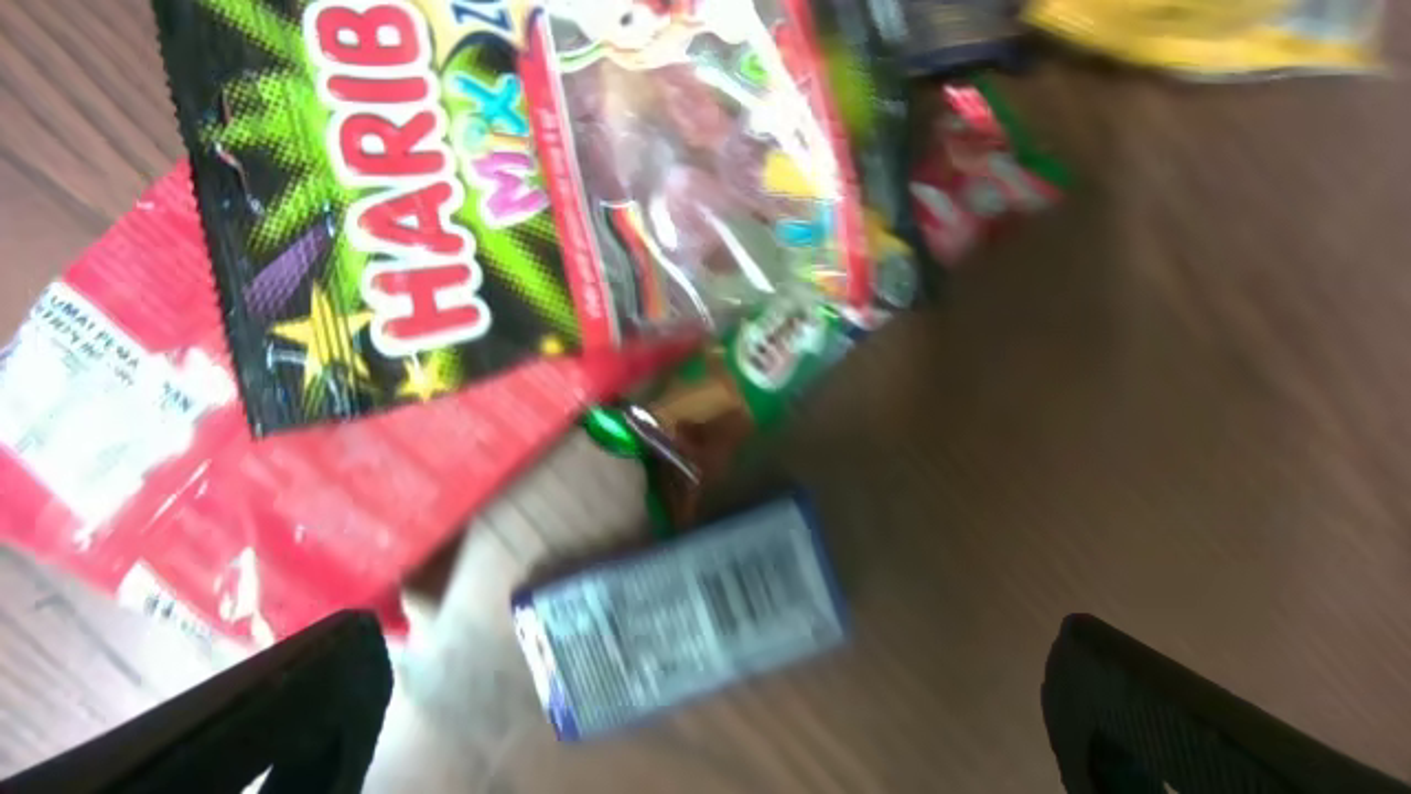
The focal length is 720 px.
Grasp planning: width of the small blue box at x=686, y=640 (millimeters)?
The physical width of the small blue box at x=686, y=640 comes out to 38 mm.
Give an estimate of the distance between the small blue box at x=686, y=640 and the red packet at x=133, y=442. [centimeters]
The distance separating the small blue box at x=686, y=640 and the red packet at x=133, y=442 is roughly 12.2 cm.
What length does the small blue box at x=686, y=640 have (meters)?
In the real world, the longest dimension of the small blue box at x=686, y=640 is about 0.076 m.
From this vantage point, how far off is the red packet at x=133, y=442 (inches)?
The estimated depth of the red packet at x=133, y=442 from the camera is 5.3 in.
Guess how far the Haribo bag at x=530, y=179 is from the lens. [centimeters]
The camera is separated from the Haribo bag at x=530, y=179 by 15.4 cm.
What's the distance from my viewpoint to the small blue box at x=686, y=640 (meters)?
The camera sees the small blue box at x=686, y=640 at a depth of 0.172 m.
